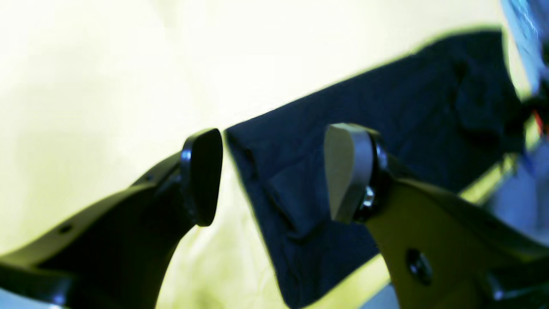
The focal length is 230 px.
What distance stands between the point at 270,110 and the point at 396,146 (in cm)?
18.3

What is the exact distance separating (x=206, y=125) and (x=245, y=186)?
6.5 cm

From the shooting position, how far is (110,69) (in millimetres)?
182

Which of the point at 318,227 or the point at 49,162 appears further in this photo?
the point at 318,227

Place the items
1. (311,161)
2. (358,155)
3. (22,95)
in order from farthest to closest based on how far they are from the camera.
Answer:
(311,161) > (22,95) > (358,155)

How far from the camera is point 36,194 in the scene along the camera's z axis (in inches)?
6.21

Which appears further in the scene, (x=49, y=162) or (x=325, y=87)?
(x=325, y=87)

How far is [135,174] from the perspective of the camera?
0.587ft

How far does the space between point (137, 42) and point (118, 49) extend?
16 millimetres

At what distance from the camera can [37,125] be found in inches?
6.38

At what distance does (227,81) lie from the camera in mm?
226

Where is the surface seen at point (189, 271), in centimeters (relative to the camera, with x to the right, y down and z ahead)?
(-7.0, 9.0, 18.1)

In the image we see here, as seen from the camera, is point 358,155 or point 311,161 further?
point 311,161

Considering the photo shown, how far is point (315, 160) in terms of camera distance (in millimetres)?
248

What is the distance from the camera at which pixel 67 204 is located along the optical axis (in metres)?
0.16

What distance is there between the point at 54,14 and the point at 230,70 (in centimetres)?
13.6

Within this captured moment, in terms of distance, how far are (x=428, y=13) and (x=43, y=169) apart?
0.56 m

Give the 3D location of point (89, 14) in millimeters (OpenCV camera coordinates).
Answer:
(-149, -112, 180)

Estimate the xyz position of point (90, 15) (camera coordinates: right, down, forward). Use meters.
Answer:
(-0.149, -0.112, 0.181)

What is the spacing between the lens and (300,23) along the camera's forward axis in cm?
27.4

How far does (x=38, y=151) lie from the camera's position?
161mm

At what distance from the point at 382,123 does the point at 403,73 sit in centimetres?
10.3

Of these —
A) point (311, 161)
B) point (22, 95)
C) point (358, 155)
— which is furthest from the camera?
point (311, 161)
